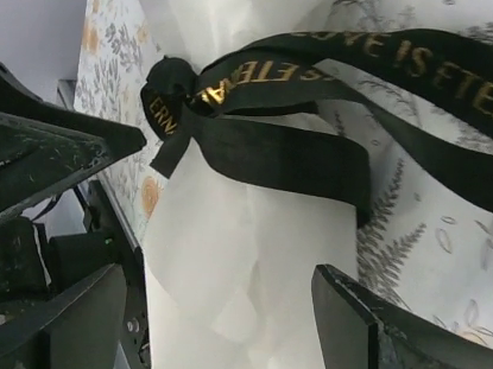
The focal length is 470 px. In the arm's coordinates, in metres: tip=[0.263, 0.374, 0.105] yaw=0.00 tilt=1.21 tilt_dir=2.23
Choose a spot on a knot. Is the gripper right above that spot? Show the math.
Knot: pixel (172, 77)
Spot straight below the gripper: (399, 256)
Gap right in the image: about -0.082 m
Gap up in the image: about 0.084 m
Image right, in the arm's axes = (cos(yaw), sin(yaw)) = (cos(0.00), sin(0.00)) = (1.000, 0.000)
Image up, in the arm's axes = (-sin(yaw), cos(yaw)) = (0.000, 1.000)
Move = gap right * image right + gap up * image up = -0.082 * (1.000, 0.000) + 0.084 * (0.000, 1.000) = (-0.082, 0.084) m
New position = tip + move = (0.263, 0.374) + (-0.082, 0.084) = (0.181, 0.458) m
Length of the move = sqrt((-0.082)^2 + 0.084^2) = 0.117 m
Lined up (within 0.02 m)? 0.117 >= 0.02, so no
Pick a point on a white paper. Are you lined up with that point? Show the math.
White paper: pixel (233, 249)
Spot straight below the gripper: (399, 256)
Gap right in the image: about -0.026 m
Gap up in the image: about 0.004 m
Image right, in the arm's axes = (cos(yaw), sin(yaw)) = (cos(0.00), sin(0.00)) = (1.000, 0.000)
Image up, in the arm's axes = (-sin(yaw), cos(yaw)) = (0.000, 1.000)
Move = gap right * image right + gap up * image up = -0.026 * (1.000, 0.000) + 0.004 * (0.000, 1.000) = (-0.026, 0.004) m
New position = tip + move = (0.263, 0.374) + (-0.026, 0.004) = (0.237, 0.378) m
Length of the move = sqrt((-0.026)^2 + 0.004^2) = 0.026 m
Lined up (within 0.02 m)? 0.026 >= 0.02, so no
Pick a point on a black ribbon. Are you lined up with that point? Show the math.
Black ribbon: pixel (267, 80)
Spot straight below the gripper: (399, 256)
Gap right in the image: about -0.001 m
Gap up in the image: about 0.065 m
Image right, in the arm's axes = (cos(yaw), sin(yaw)) = (cos(0.00), sin(0.00)) = (1.000, 0.000)
Image up, in the arm's axes = (-sin(yaw), cos(yaw)) = (0.000, 1.000)
Move = gap right * image right + gap up * image up = -0.001 * (1.000, 0.000) + 0.065 * (0.000, 1.000) = (-0.001, 0.065) m
New position = tip + move = (0.263, 0.374) + (-0.001, 0.065) = (0.262, 0.439) m
Length of the move = sqrt((-0.001)^2 + 0.065^2) = 0.065 m
Lined up (within 0.02 m)? 0.065 >= 0.02, so no
